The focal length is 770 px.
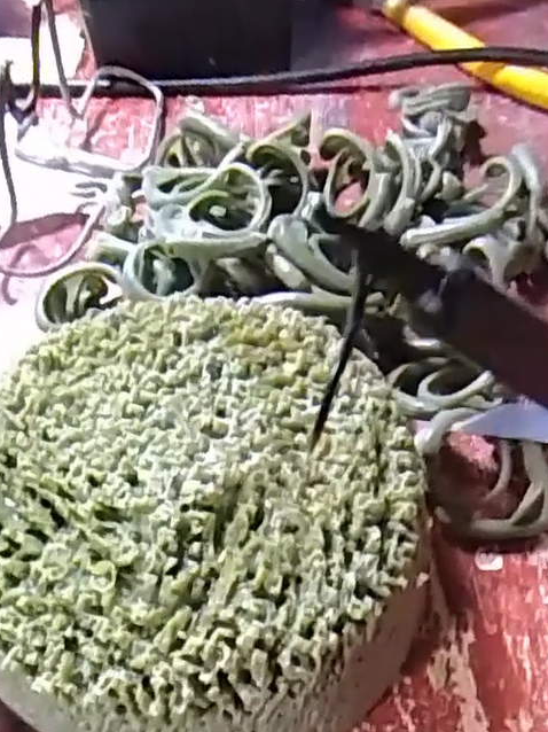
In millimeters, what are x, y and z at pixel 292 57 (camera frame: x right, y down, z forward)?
(7, -118, 323)

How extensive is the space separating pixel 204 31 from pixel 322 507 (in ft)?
0.727

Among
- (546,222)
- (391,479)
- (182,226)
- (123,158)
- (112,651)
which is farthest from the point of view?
(123,158)

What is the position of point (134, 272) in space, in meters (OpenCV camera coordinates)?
(-0.036, -0.023, 0.202)

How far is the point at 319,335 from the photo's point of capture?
181 mm

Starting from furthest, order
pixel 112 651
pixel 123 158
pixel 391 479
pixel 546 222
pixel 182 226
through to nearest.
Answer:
pixel 123 158
pixel 546 222
pixel 182 226
pixel 391 479
pixel 112 651

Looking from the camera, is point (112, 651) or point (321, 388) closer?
point (112, 651)

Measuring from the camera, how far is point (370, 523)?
0.150m

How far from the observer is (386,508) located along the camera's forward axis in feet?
0.510

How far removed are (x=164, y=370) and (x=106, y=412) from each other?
16 millimetres

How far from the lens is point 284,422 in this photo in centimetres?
16.5

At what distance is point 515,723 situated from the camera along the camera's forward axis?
0.162 meters

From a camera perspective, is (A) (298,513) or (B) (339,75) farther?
(B) (339,75)

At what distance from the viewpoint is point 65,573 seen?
142 millimetres

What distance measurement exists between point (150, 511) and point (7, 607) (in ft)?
0.107

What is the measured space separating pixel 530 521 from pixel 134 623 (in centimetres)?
10.3

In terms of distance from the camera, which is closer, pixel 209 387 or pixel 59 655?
pixel 59 655

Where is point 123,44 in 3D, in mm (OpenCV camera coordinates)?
(-58, -120, 310)

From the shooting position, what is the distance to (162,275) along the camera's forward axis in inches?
8.25

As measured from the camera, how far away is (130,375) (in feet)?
0.562

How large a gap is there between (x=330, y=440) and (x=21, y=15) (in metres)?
0.288

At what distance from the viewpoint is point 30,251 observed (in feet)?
0.871

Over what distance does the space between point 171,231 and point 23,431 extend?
6.9cm
